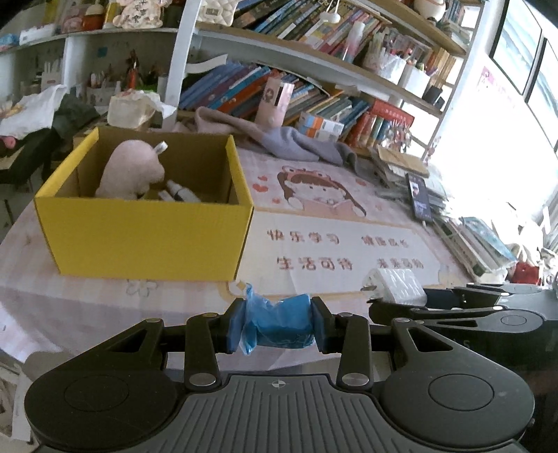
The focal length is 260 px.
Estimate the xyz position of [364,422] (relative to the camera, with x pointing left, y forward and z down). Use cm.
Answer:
(-1.8, 4.4, 3.9)

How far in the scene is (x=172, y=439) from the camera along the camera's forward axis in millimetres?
38

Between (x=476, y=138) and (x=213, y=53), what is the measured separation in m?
1.412

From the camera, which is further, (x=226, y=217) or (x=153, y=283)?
(x=153, y=283)

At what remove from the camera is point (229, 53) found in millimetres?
745

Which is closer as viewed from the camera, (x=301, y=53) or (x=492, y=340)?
(x=492, y=340)

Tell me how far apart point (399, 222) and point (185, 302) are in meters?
0.548

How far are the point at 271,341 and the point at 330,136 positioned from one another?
2.662 feet

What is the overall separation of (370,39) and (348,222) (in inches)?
25.82

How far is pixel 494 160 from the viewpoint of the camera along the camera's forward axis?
106.4 cm

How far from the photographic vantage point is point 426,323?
0.136m

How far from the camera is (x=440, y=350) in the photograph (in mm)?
71

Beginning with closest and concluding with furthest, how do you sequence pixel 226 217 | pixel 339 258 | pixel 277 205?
pixel 226 217
pixel 339 258
pixel 277 205

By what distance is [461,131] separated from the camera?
3.684 ft

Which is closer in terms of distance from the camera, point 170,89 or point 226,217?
point 226,217

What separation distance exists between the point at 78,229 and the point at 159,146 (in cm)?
16.5

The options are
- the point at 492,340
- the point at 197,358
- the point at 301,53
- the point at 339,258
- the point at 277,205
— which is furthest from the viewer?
the point at 301,53

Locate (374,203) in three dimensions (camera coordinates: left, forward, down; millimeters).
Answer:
(-249, 656, -100)

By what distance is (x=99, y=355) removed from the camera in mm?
60

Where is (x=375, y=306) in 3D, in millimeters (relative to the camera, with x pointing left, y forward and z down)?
(-78, 197, 53)

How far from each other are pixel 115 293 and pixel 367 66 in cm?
89.0

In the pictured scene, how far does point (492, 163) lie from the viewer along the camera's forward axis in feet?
3.543

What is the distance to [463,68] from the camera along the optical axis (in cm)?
62.8
